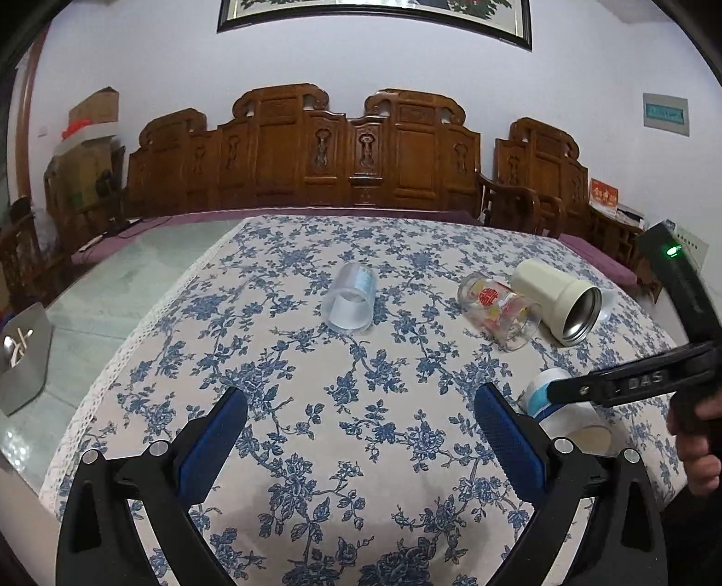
**What's the distance to the spot at pixel (x=374, y=135) from the camera position?
A: 3.565 m B: 6.015 m C: 2.113 m D: 1.252 m**
D

**what's the real distance the spot at pixel (x=583, y=335) to the spot at pixel (x=158, y=146)
A: 2.020 m B: 4.112 m**
A

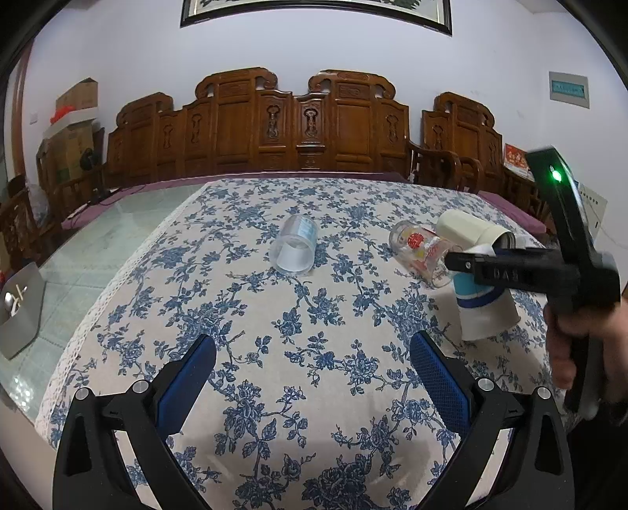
**What's the distance to the spot at pixel (x=246, y=215) from the camera position?
A: 0.278 m B: 0.477 m**
B

**what's the real distance the spot at pixel (x=246, y=215) to the spot at pixel (x=408, y=363)
A: 0.407 m B: 0.130 m C: 0.190 m D: 0.278 m**
A

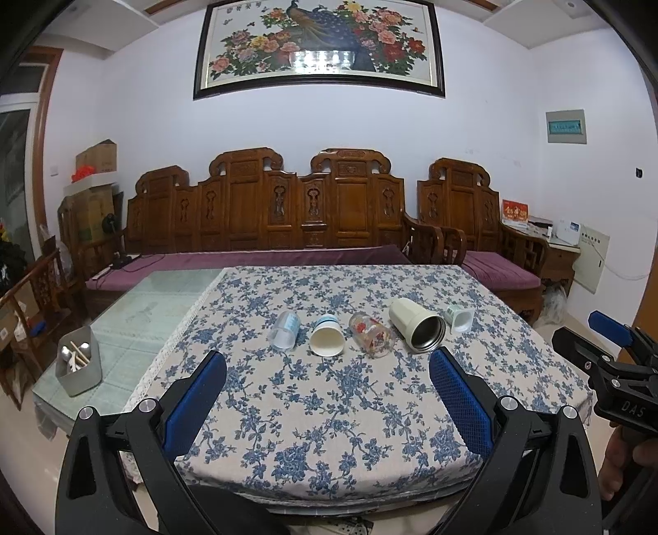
**What's the distance to the spot at pixel (x=329, y=188) from the camera position?
A: 1.538 m B: 3.347 m C: 7.284 m**
A

**what's the real distance the spot at pixel (x=237, y=184) to the spot at pixel (x=390, y=420)
A: 2.621 m B: 1.606 m C: 4.278 m**
B

